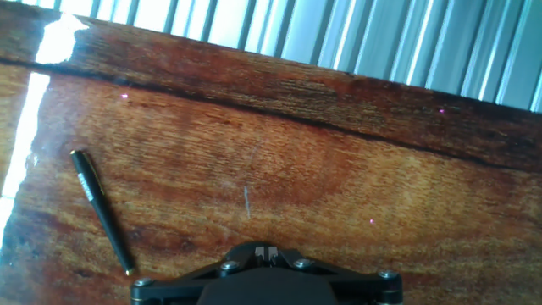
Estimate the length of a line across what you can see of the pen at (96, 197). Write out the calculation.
Physical size ≈ 14.2 cm
Edges: (76, 150), (129, 274)
Size in the image = √((129 − 76)² + (274 − 150)²) = 135 px
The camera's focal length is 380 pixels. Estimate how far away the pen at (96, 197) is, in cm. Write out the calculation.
Distance from the camera = focal length × physical size / size in the image = 380 × 14.2 / 135 = 40.0 cm
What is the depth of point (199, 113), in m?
0.408
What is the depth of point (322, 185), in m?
0.413
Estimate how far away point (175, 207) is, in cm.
41.3
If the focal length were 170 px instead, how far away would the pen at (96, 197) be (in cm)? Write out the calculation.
Distance from the camera = focal length × physical size / size in the image = 170 × 14.2 / 135 = 17.9 cm
